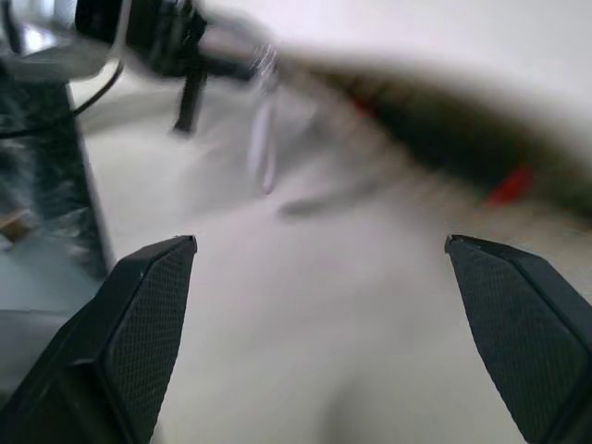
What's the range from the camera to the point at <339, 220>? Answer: Depth: 204 mm.
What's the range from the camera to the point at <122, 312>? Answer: Depth: 62 mm.
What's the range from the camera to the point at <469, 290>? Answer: Depth: 90 mm.
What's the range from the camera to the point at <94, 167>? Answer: Depth: 269 mm.
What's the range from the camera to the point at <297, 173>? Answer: Depth: 234 mm.
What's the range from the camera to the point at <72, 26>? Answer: Depth: 202 mm.
